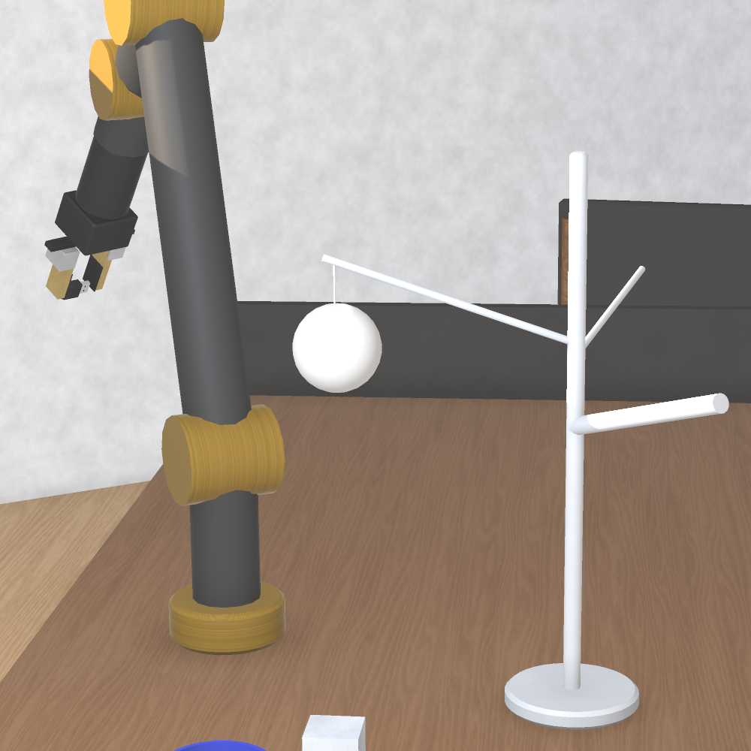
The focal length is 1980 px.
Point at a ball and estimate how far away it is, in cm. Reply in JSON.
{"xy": [336, 348], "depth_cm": 140.9}
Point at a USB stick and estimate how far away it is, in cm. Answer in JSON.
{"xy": [76, 288], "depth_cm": 197.4}
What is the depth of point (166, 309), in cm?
464.3
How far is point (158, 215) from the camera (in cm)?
161.9
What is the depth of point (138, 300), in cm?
460.4
